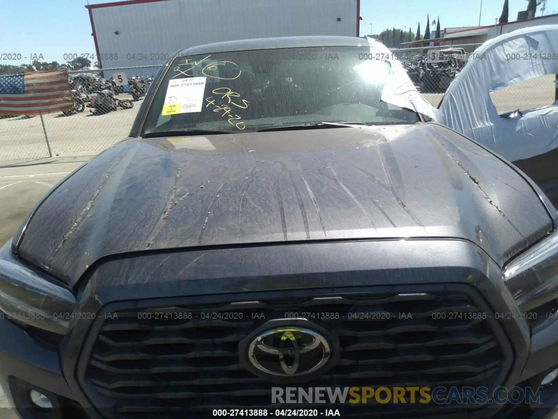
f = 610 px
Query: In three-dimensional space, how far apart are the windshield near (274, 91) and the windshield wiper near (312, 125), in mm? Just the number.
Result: 289
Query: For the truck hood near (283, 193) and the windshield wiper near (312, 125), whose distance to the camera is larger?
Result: windshield wiper
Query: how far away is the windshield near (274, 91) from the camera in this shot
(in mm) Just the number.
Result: 2685
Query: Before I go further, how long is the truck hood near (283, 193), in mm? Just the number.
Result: 1534
